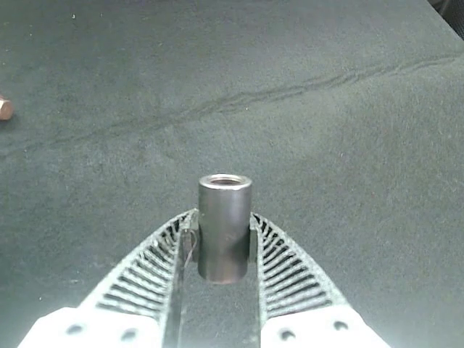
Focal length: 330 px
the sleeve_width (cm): 1.9
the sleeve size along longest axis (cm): 4.2
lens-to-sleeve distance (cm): 11.9
